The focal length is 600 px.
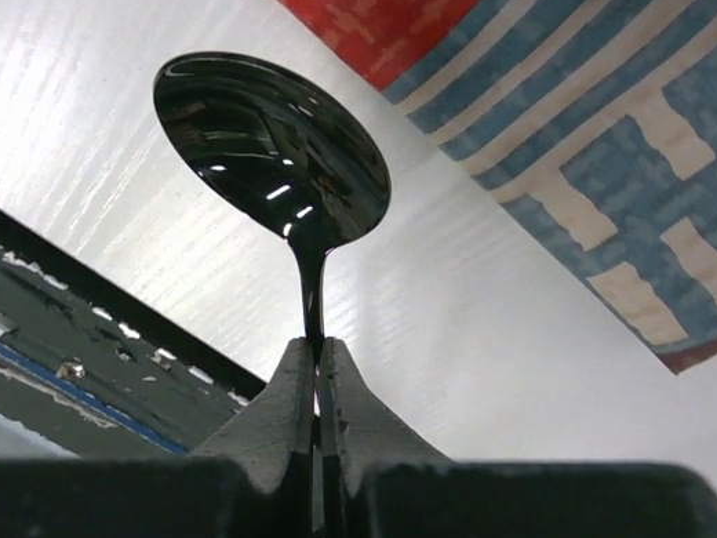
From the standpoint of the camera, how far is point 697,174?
14.1 centimetres

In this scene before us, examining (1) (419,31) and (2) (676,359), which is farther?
(2) (676,359)

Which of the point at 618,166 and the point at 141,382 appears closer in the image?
the point at 618,166

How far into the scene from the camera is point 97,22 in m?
0.147

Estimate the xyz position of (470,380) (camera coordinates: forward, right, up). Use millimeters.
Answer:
(218, 40, -40)

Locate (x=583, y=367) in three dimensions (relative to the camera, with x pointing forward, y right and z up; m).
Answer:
(0.204, 0.076, -0.033)

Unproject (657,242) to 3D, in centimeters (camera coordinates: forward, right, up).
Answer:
(15.0, 7.3, 0.7)

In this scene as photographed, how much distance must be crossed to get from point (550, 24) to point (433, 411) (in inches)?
6.05

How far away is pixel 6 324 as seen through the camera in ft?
0.781

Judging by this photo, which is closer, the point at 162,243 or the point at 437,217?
the point at 437,217

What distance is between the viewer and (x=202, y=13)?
142mm

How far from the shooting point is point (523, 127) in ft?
0.448

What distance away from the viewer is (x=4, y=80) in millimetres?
162

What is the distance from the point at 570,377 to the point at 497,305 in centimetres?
4.3

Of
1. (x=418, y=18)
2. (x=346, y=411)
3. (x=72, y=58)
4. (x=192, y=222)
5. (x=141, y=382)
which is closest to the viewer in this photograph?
(x=346, y=411)

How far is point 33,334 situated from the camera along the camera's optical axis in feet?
0.782

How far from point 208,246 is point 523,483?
6.73 inches

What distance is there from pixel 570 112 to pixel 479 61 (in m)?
0.024

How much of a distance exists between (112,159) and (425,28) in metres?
0.102

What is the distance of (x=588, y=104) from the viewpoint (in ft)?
0.434

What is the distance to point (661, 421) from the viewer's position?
217 mm

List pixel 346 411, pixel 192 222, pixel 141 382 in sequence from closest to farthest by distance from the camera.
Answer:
pixel 346 411 → pixel 192 222 → pixel 141 382

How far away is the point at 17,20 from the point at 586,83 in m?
0.140
